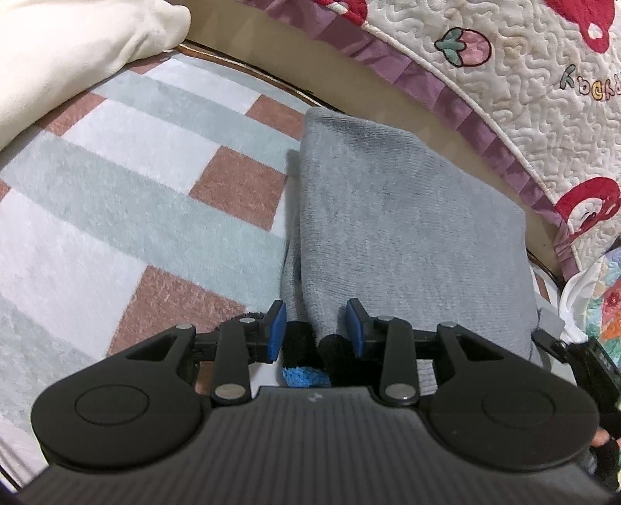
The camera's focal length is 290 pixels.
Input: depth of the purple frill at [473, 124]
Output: 366 mm
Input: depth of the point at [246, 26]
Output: 300 mm
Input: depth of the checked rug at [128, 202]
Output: 167 mm
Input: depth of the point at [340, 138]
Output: 215 mm
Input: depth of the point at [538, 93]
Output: 295 mm
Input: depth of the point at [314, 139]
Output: 205 mm
